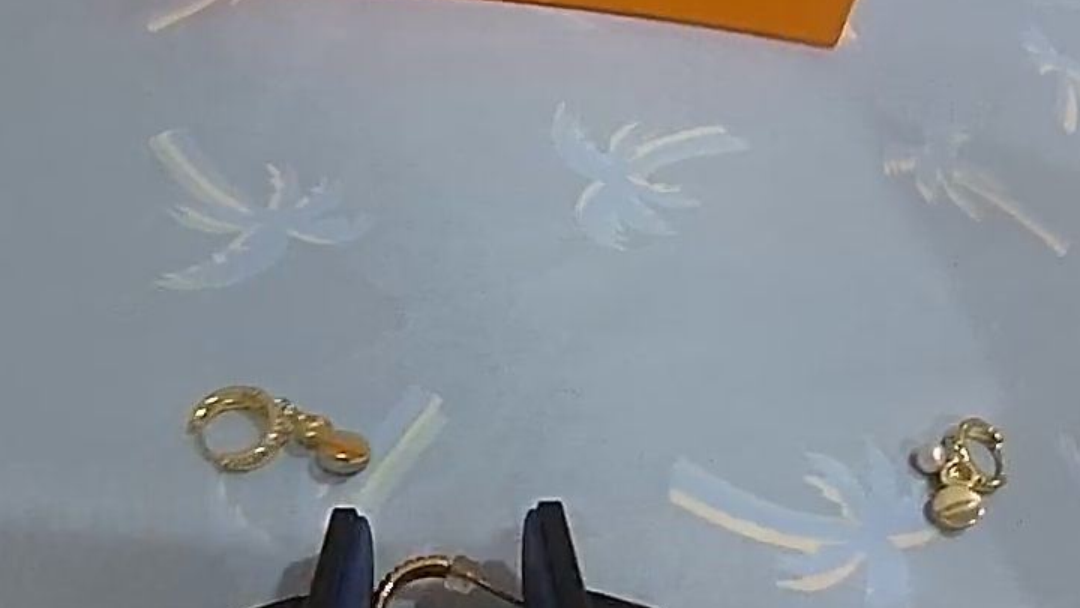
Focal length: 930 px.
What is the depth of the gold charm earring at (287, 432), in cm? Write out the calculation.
Physical size ~ 2.9 cm
Edges: (186, 427), (363, 436)
Size in the image = sqrt((363 - 186)**2 + (436 - 427)**2) = 177 px
Depth = focal length * physical size / size in the image = 930 * 2.9 / 177 = 15.2 cm
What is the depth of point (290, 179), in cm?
18.8
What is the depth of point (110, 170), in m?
0.19
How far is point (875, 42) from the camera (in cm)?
24.8
